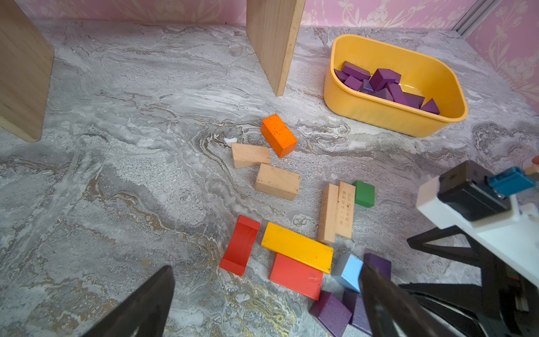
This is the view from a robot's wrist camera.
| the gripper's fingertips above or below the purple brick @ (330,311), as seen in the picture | above |
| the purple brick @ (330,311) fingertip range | 15.7 centimetres |
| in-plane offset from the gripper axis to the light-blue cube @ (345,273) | 9.1 centimetres right / 11.5 centimetres down |
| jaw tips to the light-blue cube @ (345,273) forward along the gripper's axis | 8.1 centimetres |
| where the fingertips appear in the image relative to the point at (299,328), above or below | above |
